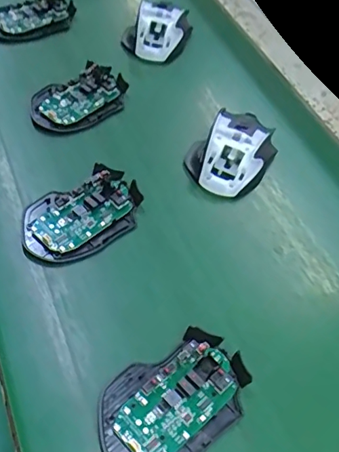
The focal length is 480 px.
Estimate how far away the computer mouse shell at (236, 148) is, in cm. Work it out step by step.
Opposite edges: (258, 119), (205, 191)
Actual span ≈ 8.8 cm
Span in pixels = √((258 − 205)² + (191 − 119)²) = 89 px
Distance = focal length × actual span / span in pixels = 480 × 8.8 / 89 = 47.5 cm
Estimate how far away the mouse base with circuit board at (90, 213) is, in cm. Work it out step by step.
Opposite edges: (24, 250), (135, 181)
Actual span ≈ 11.6 cm
Span in pixels = √((135 − 24)² + (250 − 181)²) = 131 px
Distance = focal length × actual span / span in pixels = 480 × 11.6 / 131 = 42.5 cm
